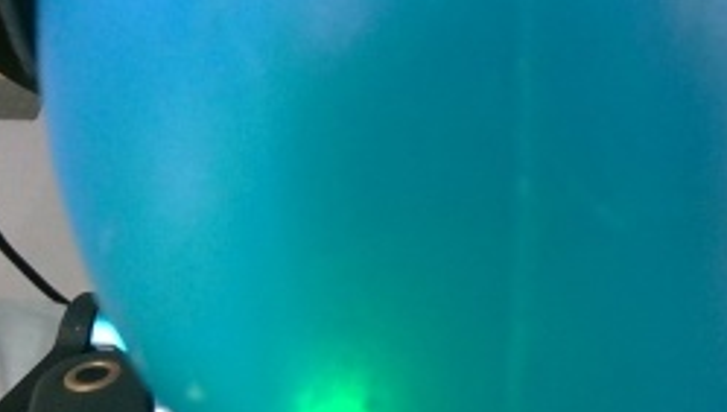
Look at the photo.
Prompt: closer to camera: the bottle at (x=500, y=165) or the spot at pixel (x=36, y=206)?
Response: bottle at (x=500, y=165)

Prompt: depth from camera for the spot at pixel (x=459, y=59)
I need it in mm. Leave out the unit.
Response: 49

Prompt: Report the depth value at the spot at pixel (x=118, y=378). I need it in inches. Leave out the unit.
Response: 2.9

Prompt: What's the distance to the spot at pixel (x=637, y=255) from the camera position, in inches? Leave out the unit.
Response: 2.1

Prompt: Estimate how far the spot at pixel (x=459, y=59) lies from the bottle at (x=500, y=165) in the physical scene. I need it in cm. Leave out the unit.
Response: 0.9

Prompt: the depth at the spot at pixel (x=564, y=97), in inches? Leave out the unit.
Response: 2.0

